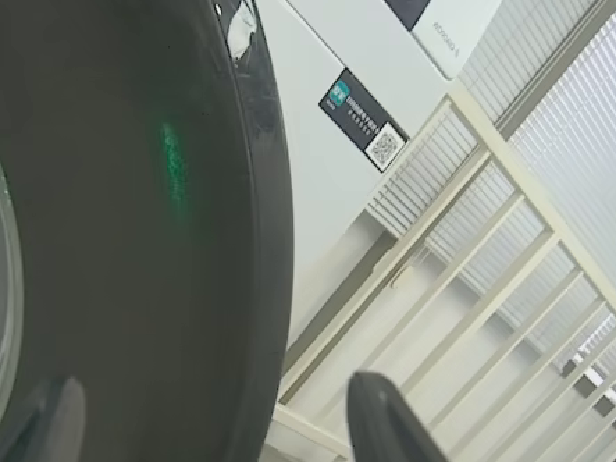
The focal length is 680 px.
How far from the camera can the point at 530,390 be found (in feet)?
6.607

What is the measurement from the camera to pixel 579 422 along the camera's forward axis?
7.149ft

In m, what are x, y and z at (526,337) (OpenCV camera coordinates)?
(0.580, 0.291, 1.896)

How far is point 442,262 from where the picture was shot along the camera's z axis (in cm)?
167.1

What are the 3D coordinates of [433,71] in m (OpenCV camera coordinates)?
(0.069, -0.088, 0.400)

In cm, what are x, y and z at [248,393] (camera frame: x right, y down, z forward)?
(-2.0, 5.6, 22.8)

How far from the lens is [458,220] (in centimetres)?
163.2

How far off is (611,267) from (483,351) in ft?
1.513

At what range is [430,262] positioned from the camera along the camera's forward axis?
1.661 meters

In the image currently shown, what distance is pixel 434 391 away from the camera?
184.4 cm

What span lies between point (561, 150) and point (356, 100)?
1.472 metres

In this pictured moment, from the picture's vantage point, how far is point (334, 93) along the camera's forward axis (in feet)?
1.194

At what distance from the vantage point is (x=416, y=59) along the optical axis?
39.0 centimetres

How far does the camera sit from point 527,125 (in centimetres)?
165.3
